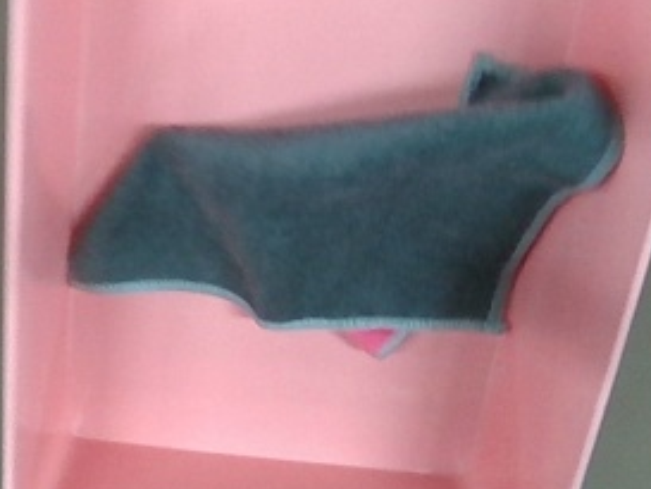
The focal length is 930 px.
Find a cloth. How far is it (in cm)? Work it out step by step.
Position in the image: (358, 215)
Endpoints: (82, 286), (613, 167)
Size in pixels = √((613 − 82)² + (286 − 167)²) = 544 px
Actual size ≈ 24.5 cm
Distance = focal length × actual size / size in pixels = 930 × 24.5 / 544 = 41.9 cm
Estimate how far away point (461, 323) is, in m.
0.46
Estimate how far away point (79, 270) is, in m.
0.45
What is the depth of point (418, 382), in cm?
48.4
